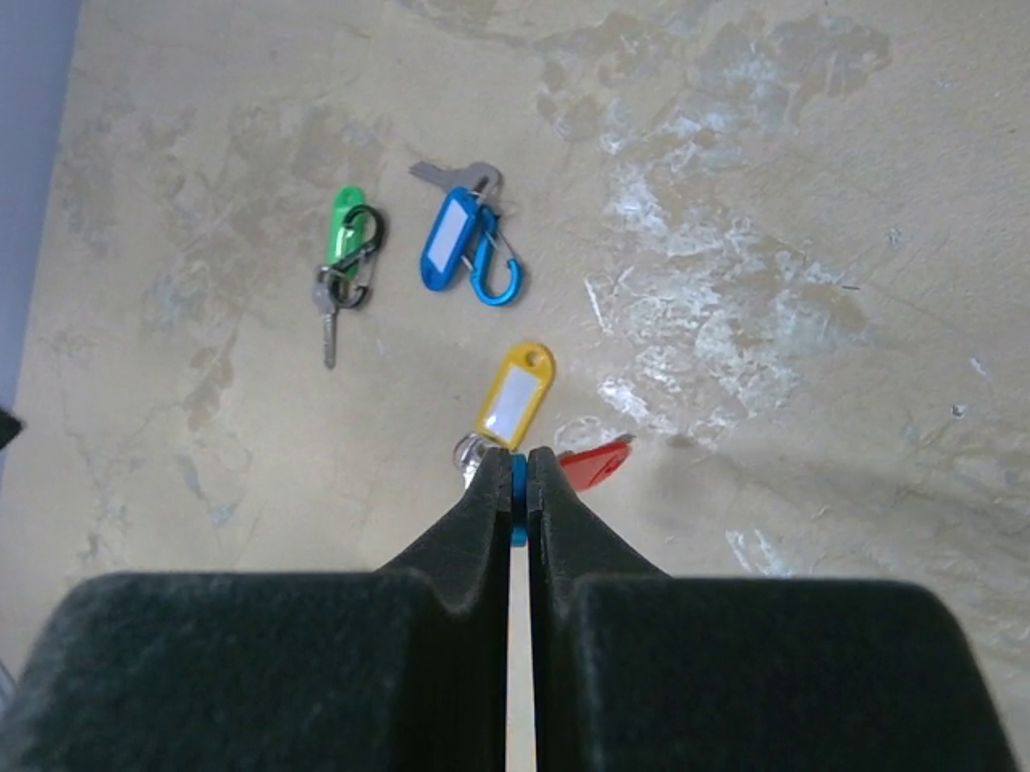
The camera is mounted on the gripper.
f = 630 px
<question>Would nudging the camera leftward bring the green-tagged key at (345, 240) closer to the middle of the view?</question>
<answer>yes</answer>
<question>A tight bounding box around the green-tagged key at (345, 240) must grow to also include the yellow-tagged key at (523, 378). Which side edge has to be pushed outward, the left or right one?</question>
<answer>right</answer>
